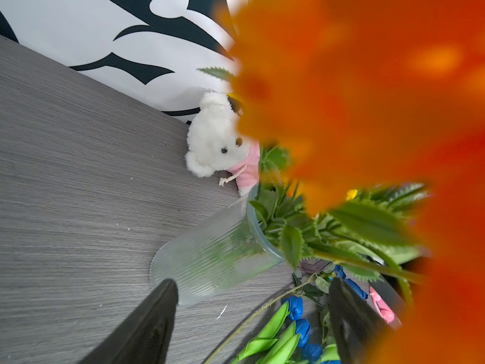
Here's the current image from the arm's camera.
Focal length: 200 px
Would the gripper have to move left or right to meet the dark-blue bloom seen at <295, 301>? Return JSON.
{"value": "right"}
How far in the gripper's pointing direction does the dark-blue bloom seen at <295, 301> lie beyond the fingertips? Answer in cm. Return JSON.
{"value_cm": 17.4}
